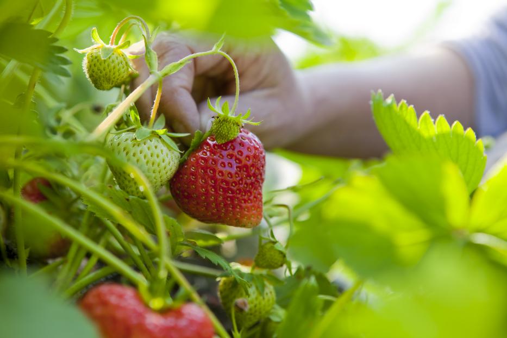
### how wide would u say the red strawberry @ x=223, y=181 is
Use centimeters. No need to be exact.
4 cm.

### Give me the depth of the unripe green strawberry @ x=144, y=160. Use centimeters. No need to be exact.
30 cm.

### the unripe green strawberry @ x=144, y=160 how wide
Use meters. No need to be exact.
0.03 m.

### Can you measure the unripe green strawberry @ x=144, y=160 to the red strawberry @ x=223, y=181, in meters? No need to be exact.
0.04 m.

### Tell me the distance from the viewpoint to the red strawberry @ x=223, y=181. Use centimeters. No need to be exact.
32 cm.

